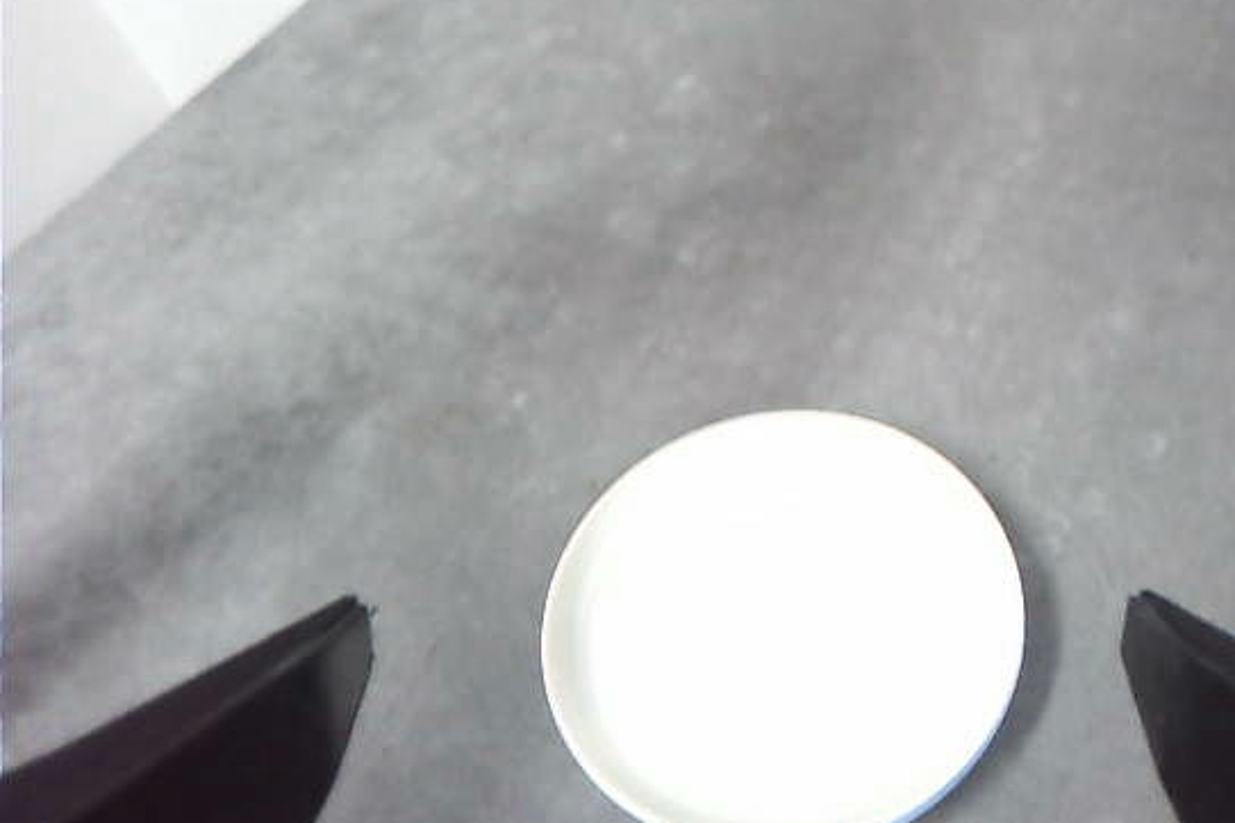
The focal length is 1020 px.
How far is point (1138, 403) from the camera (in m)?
0.495
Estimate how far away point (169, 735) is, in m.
0.088
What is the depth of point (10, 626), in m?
0.541
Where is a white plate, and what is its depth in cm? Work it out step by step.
Pixel: (785, 621)
Opposite edges: (542, 635), (1022, 635)
Apparent size = 1022 - 542 = 480 px
Physical size ≈ 20.5 cm
Depth = focal length × physical size / apparent size = 1020 × 20.5 / 480 = 43.6 cm
